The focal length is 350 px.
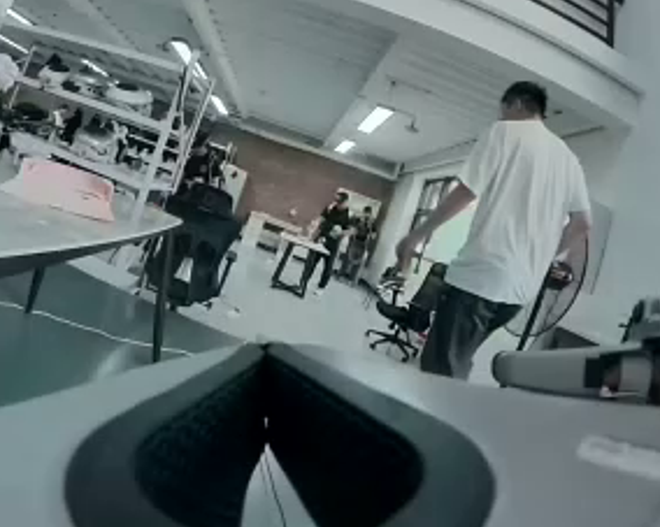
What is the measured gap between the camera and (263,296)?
432.2 cm

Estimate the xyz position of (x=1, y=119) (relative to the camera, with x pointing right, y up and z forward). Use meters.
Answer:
(-2.475, 0.979, 1.781)

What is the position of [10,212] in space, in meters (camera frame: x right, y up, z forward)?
(-0.653, 0.072, 0.540)

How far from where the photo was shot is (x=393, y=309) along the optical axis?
4.148 meters

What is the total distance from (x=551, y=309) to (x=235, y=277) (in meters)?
3.608

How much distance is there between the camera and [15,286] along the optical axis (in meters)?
1.463

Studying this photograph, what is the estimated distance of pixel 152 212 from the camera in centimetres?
125.5

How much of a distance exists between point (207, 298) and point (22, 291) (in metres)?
1.172

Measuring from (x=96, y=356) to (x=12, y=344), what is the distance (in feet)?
1.206

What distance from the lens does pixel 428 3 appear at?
6.384ft

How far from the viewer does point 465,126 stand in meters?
4.279

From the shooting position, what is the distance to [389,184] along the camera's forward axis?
559.9 centimetres

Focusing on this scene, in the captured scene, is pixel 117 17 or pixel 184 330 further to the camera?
pixel 117 17

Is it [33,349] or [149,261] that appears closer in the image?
[33,349]

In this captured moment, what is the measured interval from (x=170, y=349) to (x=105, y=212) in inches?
42.36

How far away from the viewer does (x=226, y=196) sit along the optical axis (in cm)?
215.1

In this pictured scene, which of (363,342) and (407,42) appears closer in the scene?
(407,42)
